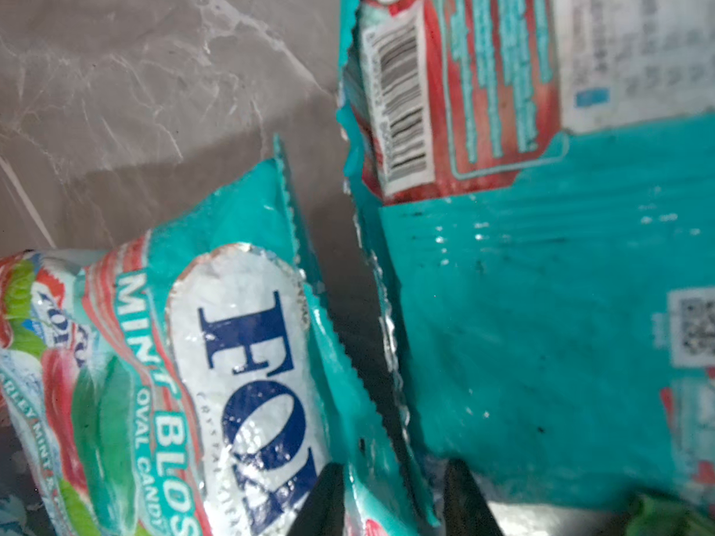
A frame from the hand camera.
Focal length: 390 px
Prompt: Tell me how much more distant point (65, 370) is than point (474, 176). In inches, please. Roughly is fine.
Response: 2

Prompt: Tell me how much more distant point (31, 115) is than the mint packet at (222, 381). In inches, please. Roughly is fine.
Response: 4

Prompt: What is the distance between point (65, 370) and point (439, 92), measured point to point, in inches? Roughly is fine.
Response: 5

